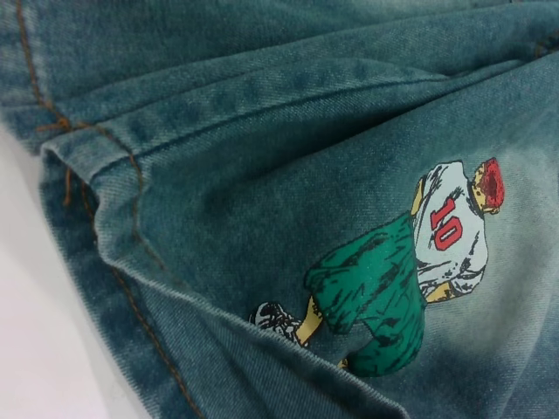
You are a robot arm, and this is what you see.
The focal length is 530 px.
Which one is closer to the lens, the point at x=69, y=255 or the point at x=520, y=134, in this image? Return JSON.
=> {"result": "point at x=69, y=255"}
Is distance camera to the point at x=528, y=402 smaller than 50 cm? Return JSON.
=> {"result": true}
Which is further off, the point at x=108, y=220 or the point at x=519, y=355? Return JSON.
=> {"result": "point at x=519, y=355"}
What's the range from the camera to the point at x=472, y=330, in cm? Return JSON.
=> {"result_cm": 23.1}
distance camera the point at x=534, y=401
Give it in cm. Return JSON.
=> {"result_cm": 23.2}
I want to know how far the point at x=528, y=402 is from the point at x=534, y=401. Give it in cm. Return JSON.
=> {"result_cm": 0.4}
